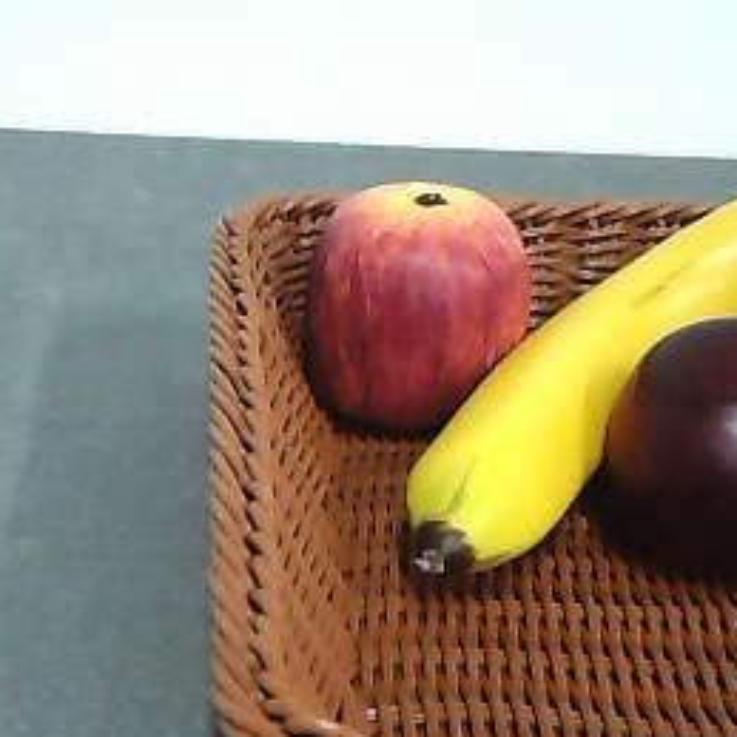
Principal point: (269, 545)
Please state where the banana is relative to the camera as three numbers (x, y, z) in millimetres, using axes x right, y down, z forward.

[89, -48, 357]

so where's the red apple relative to the camera? x, y, z please, in millimetres, axes x right, y down, z forward.

[43, -70, 370]

